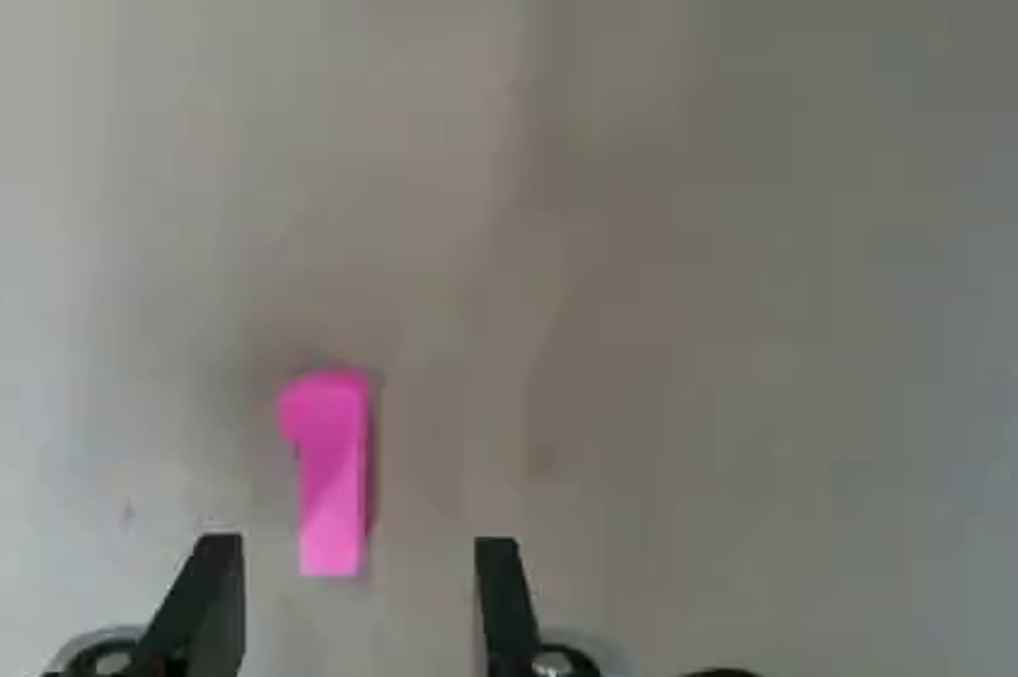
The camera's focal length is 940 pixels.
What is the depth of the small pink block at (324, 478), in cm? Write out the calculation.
Real size ≈ 4.0 cm
Endpoints: (324, 373), (324, 576)
Apparent size = 576 - 373 = 203 px
Distance = focal length * real size / apparent size = 940 * 4.0 / 203 = 18.5 cm
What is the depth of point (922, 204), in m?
0.17
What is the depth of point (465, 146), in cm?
17.6
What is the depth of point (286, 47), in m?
0.17
